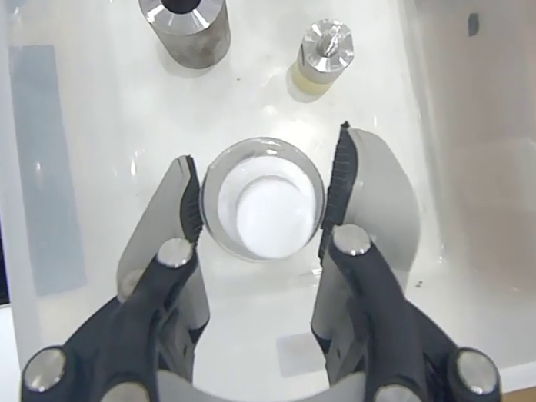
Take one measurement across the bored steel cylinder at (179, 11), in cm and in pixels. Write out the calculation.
Physical span ≈ 3.6 cm
Opposite edges: (145, 16), (226, 6)
Span in the image = √((226 - 145)² + (16 - 6)²) = 82 px
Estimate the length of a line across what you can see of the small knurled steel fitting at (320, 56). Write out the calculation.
Physical span ≈ 2.4 cm
Opposite edges: (299, 48), (347, 67)
Span in the image = √((347 - 299)² + (67 - 48)²) = 52 px
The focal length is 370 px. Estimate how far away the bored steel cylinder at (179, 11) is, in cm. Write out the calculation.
Depth = focal length · physical span / span in the image = 370 · 3.6 / 82 = 16.2 cm
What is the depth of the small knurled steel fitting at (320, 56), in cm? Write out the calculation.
Depth = focal length · physical span / span in the image = 370 · 2.4 / 52 = 17.1 cm
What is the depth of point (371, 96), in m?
0.214
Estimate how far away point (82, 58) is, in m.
0.207
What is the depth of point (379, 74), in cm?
21.5
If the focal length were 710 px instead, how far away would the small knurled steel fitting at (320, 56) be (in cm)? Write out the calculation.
Depth = focal length · physical span / span in the image = 710 · 2.4 / 52 = 32.8 cm
